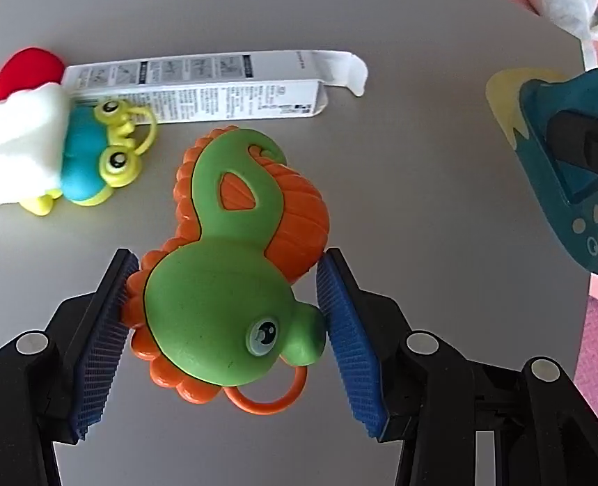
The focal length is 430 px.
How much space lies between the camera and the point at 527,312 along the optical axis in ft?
0.67

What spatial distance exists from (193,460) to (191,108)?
173 mm

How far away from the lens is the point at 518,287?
0.688 ft

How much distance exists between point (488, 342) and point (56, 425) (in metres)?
0.19

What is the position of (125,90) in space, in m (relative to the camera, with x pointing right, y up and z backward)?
(-0.087, 0.076, -0.195)

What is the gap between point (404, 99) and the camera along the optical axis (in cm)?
25.2

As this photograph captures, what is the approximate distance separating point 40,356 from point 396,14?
0.32 meters

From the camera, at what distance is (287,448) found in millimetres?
166

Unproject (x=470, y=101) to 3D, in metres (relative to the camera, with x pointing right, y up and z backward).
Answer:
(0.117, 0.088, -0.260)

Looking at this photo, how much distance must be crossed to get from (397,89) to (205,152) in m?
0.18

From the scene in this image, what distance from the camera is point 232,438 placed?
16.4 centimetres

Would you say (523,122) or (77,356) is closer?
(77,356)

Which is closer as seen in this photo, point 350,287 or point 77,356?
point 77,356

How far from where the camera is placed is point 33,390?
6.4 centimetres

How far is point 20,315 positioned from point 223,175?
0.437 feet

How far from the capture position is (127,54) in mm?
241

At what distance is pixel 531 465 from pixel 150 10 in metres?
0.32

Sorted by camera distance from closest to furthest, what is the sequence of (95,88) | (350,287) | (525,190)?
(350,287)
(95,88)
(525,190)

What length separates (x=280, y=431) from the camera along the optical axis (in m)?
0.17

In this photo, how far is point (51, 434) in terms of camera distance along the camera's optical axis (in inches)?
2.49

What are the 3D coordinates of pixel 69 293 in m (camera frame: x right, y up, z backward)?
(-0.103, -0.027, -0.177)

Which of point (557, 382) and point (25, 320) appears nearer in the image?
point (557, 382)

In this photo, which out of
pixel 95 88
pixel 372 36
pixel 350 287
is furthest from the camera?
pixel 372 36
